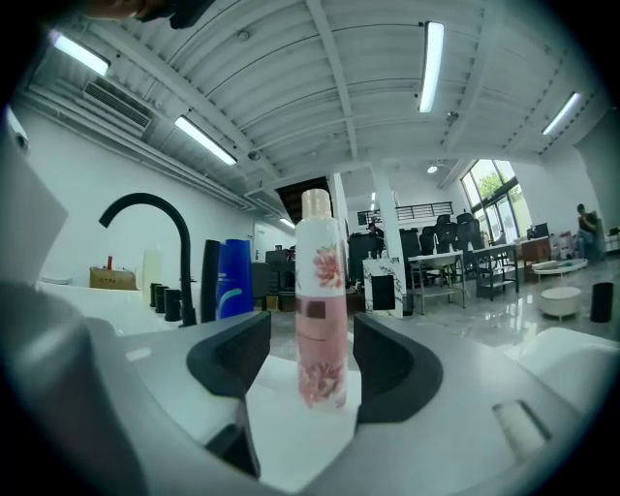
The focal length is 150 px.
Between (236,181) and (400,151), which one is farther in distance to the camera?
(236,181)

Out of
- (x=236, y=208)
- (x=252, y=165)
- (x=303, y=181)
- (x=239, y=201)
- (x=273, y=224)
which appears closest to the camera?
(x=252, y=165)

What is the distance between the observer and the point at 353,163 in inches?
100.91

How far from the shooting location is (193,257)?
2.693m

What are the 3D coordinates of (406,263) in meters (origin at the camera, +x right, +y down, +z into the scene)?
(1.651, 0.328, 2.227)

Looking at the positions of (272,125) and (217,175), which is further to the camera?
(217,175)

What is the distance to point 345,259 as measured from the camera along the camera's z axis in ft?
9.011

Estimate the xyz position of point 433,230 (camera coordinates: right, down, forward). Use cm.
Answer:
(239.4, -28.4, 233.2)

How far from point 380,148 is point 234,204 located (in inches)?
150.74

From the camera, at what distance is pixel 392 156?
2.306 meters

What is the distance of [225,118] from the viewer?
160.7 cm

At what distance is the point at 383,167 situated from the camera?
236.1cm

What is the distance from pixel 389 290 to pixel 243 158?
132.36 inches

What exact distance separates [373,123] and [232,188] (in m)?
3.572

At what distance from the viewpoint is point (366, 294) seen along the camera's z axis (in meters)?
1.706

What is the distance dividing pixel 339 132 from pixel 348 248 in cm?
215.7

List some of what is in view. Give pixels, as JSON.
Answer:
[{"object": "bottle", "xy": [320, 300]}]

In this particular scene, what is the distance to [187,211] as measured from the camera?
258.1cm
